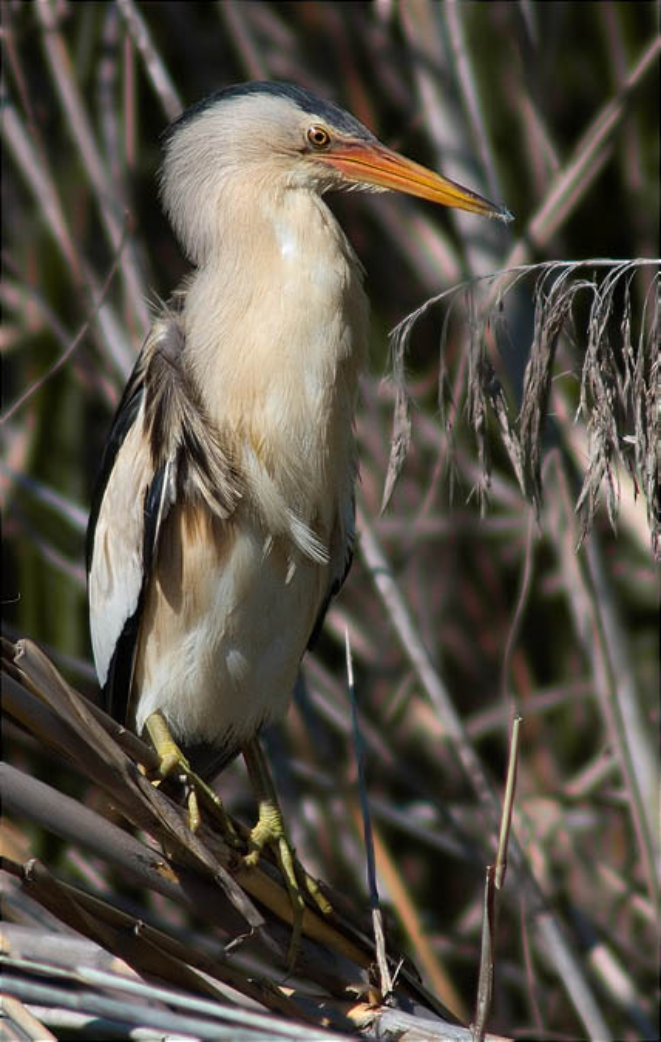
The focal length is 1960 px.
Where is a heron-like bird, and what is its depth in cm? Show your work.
Position in the image: (237, 428)
Opposite edges: (181, 767), (298, 88)
Size in the image = √((298 − 181)² + (767 − 88)²) = 689 px
Real size ≈ 25.0 cm
Depth = focal length × real size ÷ size in the image = 1960 × 25.0 ÷ 689 = 71.1 cm
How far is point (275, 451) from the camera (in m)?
0.694
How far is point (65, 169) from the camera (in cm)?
95.5
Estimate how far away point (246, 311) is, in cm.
70.0
